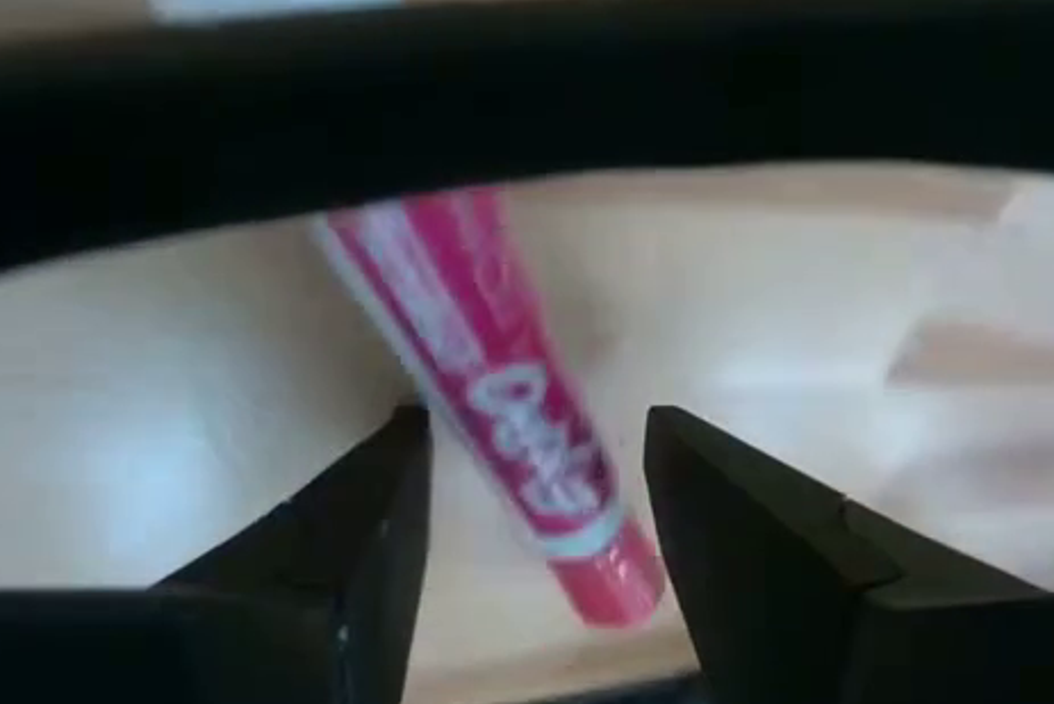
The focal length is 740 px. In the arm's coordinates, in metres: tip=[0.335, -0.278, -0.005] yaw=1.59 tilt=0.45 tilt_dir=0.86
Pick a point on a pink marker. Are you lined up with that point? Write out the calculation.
Pink marker: at (486, 370)
Spot straight below the gripper: (546, 445)
Offset right in the picture ~ -0.013 m
Offset up in the picture ~ 0.025 m
Picture right, in the arm's axes = (cos(yaw), sin(yaw)) = (cos(1.59), sin(1.59)) = (-0.019, 1.000)
Picture up, in the arm's axes = (-sin(yaw), cos(yaw)) = (-1.000, -0.019)
Move = offset right * picture right + offset up * picture up = -0.013 * (-0.019, 1.000) + 0.025 * (-1.000, -0.019) = (-0.025, -0.013) m
Goal = tip + move = (0.335, -0.278) + (-0.025, -0.013) = (0.310, -0.291) m
Distance to move = sqrt((-0.025)**2 + (-0.013)**2) = 0.028 m
Lined up (within 0.02 m)? 0.028 >= 0.02, so no
